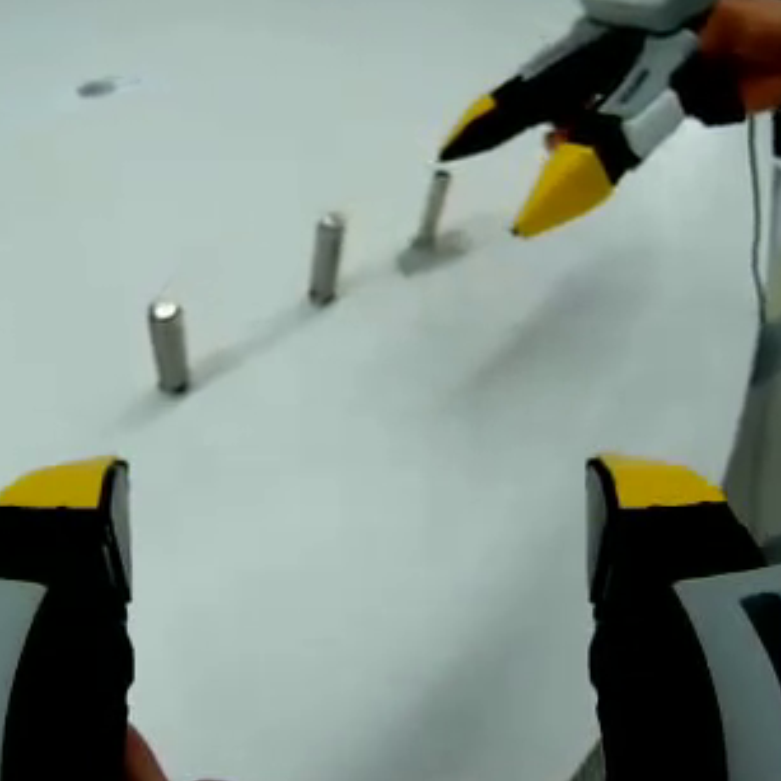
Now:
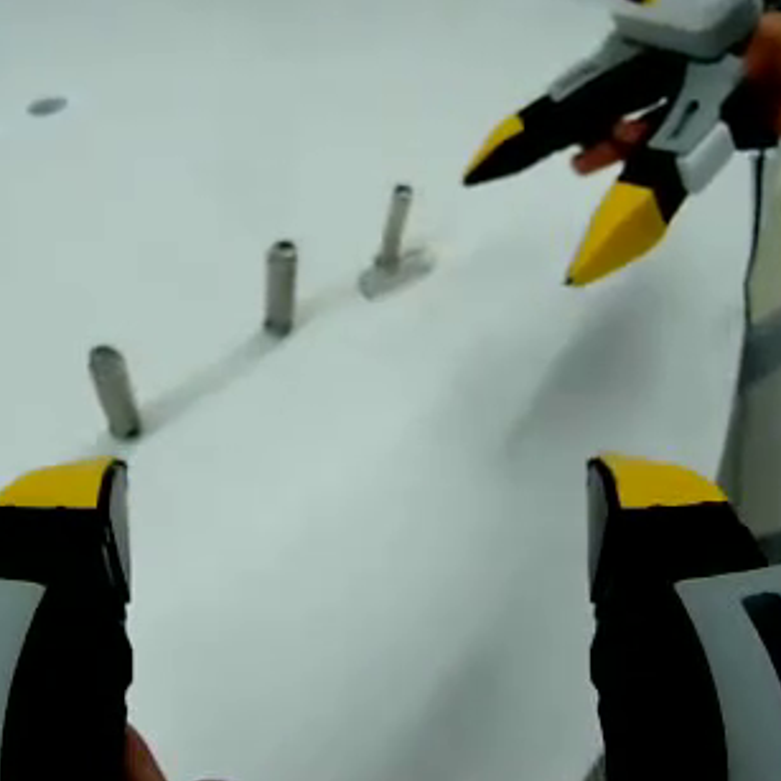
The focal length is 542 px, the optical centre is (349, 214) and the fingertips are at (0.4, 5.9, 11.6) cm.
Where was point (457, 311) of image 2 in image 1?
[491, 292]
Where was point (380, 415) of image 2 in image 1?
[416, 383]
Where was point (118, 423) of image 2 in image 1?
[168, 378]
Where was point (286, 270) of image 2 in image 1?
[332, 243]
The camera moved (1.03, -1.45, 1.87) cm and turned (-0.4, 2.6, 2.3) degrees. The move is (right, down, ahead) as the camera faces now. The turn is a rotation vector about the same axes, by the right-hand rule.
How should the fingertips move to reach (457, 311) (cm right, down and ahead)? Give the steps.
Match in image 1: (491, 292)
Lens distortion: small
Without the rotation = (491, 292) rotated by (0.4, -2.6, -2.3) degrees = (468, 282)
Shift in y = 282 - 311 = -29 px
Pixels from centre = 282 - 214 = 68 px
Depth = (focal length * move down - pixels from centre * move ahead) / shift = (542 * (-1.45) - 68 * 1.87) / (-29) = (-785.9 - 127.16) / (-29) = -913.06 / (-29) = 31.5 cm
Right of the camera: about 6.4 cm
Down from the camera: about 5.8 cm
Offset = (right, down, depth) - fingertips = (6.4, 5.8, 31.5) - (0.4, 5.9, 11.6) = (6.0, -0.1, 19.9) cm
Would the fingertips close on that exact spot? no
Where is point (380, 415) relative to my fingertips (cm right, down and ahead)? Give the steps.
Match in image 1: (416, 383)
Lens distortion: too large to triangulate
Depth by eye: about 25.4 cm
Right of the camera: about 1.5 cm
Down from the camera: about 10.0 cm
Offset = (right, down, depth) - fingertips = (1.5, 10.0, 25.4) - (0.4, 5.9, 11.6) = (1.1, 4.1, 13.8) cm
Would the fingertips close on that exact spot? no
